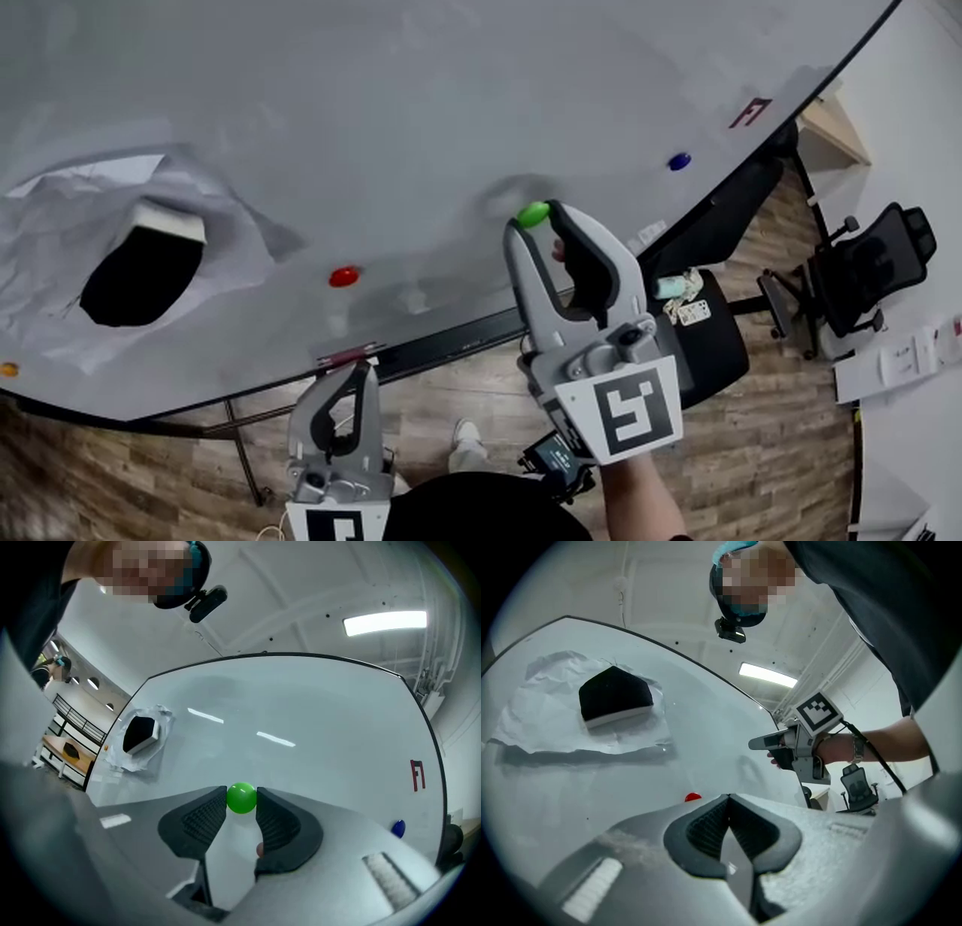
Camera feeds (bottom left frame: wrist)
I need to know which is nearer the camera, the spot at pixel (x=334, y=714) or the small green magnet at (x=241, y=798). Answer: the small green magnet at (x=241, y=798)
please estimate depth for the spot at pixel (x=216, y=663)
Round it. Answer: around 14 inches
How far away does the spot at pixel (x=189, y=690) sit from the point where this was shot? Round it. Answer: around 12 inches
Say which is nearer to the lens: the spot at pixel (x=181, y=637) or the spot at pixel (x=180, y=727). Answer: the spot at pixel (x=180, y=727)
